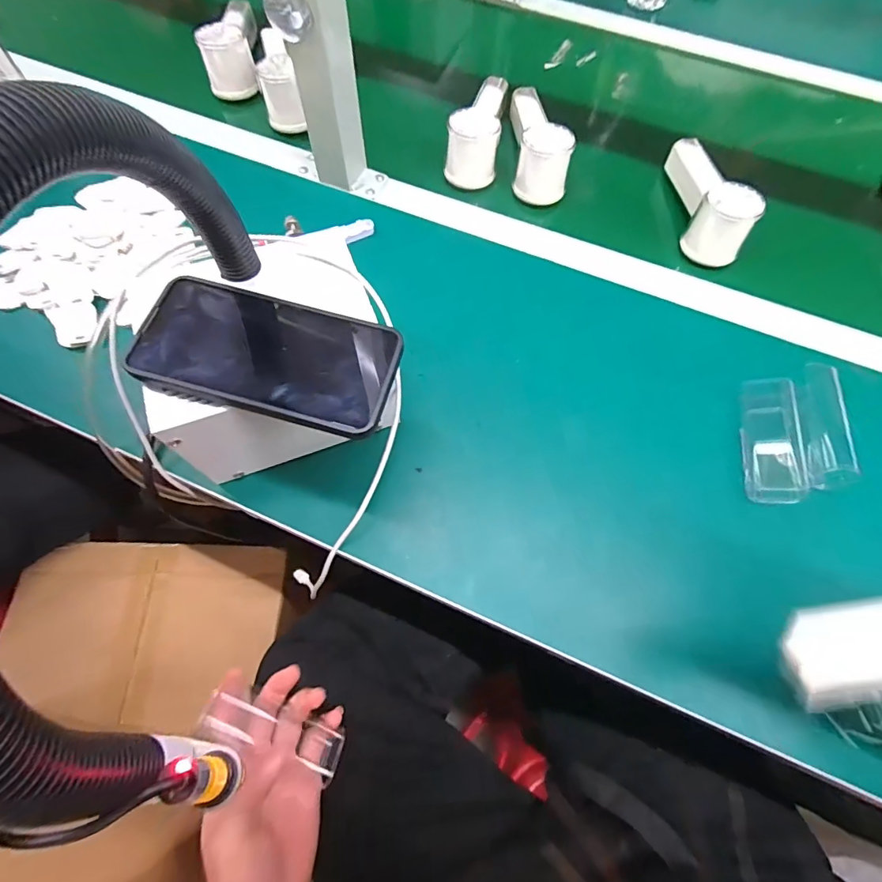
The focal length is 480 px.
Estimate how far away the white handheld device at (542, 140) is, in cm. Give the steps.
Opposite edges: (533, 87), (537, 207)
Physical size across the line of sight ~ 13.3 cm
Size in pixels = sqrt((537 - 533)**2 + (207 - 87)**2) = 120 px
Distance = focal length * physical size / size in pixels = 480 * 13.3 / 120 = 53.2 cm
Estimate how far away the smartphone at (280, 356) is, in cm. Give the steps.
Opposite edges: (142, 324), (391, 390)
Physical size across the line of sight ~ 16.4 cm
Size in pixels = sqrt((391 - 142)**2 + (390 - 324)**2) = 258 px
Distance = focal length * physical size / size in pixels = 480 * 16.4 / 258 = 30.5 cm
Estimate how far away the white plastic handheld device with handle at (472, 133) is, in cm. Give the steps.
Opposite edges: (489, 76), (471, 191)
Physical size across the line of sight ~ 13.1 cm
Size in pixels = sqrt((489 - 471)**2 + (191 - 76)**2) = 116 px
Distance = focal length * physical size / size in pixels = 480 * 13.1 / 116 = 54.2 cm
